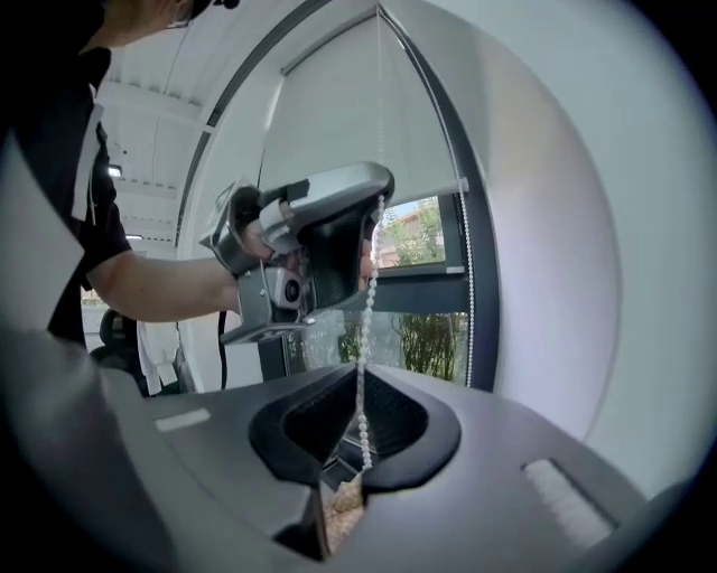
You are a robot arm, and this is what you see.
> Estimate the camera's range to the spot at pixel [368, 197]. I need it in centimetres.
11.4 cm.
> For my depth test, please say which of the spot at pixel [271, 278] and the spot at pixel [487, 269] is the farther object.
The spot at pixel [487, 269].
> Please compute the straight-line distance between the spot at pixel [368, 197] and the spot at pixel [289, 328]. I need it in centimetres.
13.0 cm.
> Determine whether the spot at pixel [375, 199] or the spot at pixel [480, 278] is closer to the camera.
The spot at pixel [375, 199].
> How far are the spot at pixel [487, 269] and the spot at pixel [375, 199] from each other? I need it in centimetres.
21.7 cm.
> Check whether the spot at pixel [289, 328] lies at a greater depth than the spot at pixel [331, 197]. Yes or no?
Yes.
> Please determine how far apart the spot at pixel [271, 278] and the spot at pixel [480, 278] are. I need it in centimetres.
27.7 cm.
